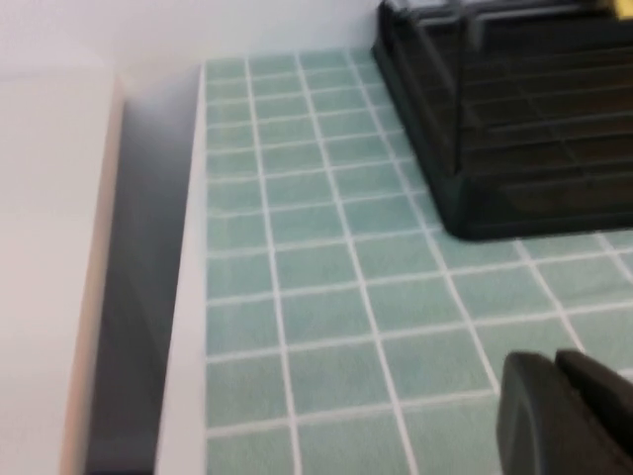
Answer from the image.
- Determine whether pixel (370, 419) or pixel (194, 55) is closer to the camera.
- Pixel (370, 419)
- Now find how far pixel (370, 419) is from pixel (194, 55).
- ~41.7 centimeters
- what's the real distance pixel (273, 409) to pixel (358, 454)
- ~4.3 centimeters
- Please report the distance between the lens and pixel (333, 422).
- ~26.9 centimeters
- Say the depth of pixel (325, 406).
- ~27.6 centimeters
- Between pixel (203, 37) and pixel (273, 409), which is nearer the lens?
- Pixel (273, 409)
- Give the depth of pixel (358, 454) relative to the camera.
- ~25.8 centimeters
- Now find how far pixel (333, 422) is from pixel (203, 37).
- ~41.5 centimeters
